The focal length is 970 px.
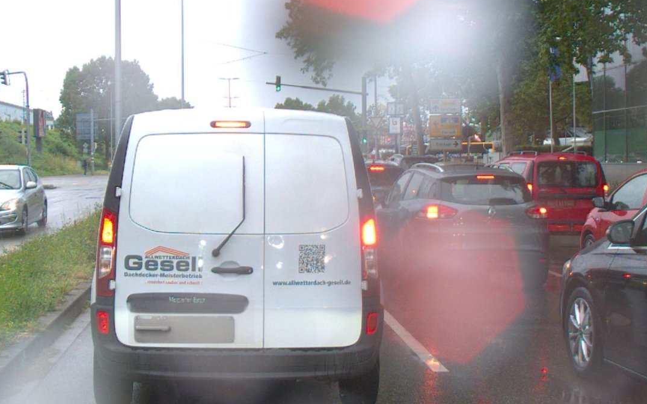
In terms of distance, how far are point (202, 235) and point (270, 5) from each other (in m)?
1.30

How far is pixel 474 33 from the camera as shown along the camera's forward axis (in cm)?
3273

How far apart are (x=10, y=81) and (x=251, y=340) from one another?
2162 inches

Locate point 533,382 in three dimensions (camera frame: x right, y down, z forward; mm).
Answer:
(2414, 1989, 11567)

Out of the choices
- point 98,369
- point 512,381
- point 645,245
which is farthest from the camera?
point 512,381

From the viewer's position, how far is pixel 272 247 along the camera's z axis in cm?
547

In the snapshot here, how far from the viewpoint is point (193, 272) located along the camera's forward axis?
17.9 feet

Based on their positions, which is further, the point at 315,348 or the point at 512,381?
the point at 512,381

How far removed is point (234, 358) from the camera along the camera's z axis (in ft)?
17.7

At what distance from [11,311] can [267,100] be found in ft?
11.1

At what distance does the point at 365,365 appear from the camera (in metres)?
5.59

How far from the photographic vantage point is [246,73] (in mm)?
5430

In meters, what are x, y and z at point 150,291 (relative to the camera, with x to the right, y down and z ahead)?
(-0.97, 0.48, 5.42)

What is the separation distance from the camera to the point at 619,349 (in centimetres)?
676

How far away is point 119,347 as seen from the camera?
5.35 m

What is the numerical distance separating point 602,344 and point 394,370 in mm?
2047

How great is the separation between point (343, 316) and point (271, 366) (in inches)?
18.9

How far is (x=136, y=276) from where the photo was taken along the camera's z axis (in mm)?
5410

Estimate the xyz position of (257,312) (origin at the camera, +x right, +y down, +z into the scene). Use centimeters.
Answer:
(-37, 59, 546)

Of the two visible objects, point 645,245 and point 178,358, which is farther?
point 645,245

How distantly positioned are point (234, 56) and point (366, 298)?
4.92 feet

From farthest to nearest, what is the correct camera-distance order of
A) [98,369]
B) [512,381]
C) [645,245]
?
1. [512,381]
2. [645,245]
3. [98,369]

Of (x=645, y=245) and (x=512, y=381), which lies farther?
(x=512, y=381)
